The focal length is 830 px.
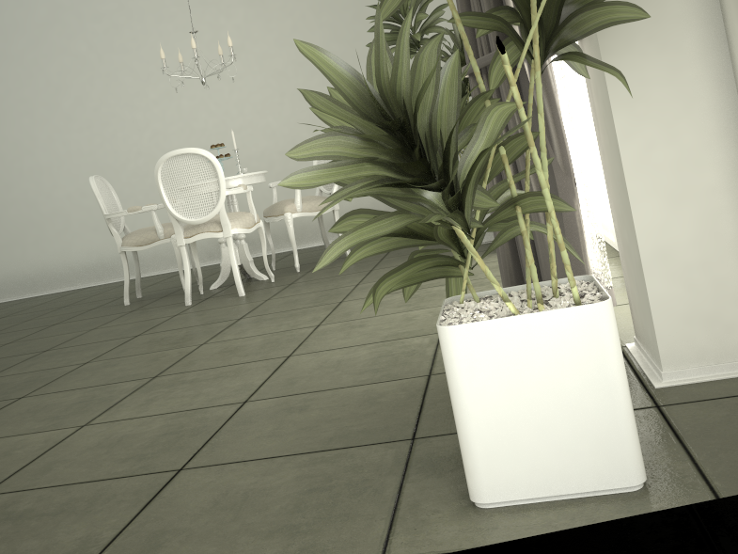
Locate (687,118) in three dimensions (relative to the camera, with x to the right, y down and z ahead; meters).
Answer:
(0.80, -0.39, 2.07)

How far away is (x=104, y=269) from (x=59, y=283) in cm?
57

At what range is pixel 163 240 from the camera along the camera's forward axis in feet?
21.0

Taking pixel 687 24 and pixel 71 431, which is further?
pixel 71 431

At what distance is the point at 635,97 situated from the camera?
208cm

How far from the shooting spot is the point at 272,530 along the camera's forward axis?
174 centimetres

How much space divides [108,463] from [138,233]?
4.30 metres

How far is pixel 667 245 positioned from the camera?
6.98ft

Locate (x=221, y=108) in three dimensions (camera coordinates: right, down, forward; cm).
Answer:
(-159, -180, 874)

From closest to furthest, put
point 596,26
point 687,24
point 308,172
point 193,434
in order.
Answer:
point 308,172 → point 596,26 → point 687,24 → point 193,434

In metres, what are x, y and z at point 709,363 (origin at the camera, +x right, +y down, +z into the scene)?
(0.85, 0.21, 2.16)

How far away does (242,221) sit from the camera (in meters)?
5.78

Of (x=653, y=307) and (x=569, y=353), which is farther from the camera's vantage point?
(x=653, y=307)

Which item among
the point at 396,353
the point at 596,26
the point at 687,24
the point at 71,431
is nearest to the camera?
the point at 596,26

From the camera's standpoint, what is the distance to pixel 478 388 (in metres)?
1.61

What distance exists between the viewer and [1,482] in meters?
2.42

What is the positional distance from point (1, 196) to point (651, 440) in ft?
29.3

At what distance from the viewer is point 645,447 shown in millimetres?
1799

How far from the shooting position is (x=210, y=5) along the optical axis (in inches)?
338

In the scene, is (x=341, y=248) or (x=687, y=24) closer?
(x=341, y=248)

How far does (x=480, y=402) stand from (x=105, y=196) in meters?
5.65

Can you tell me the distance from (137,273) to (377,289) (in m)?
5.50

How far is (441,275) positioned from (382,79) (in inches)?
21.7
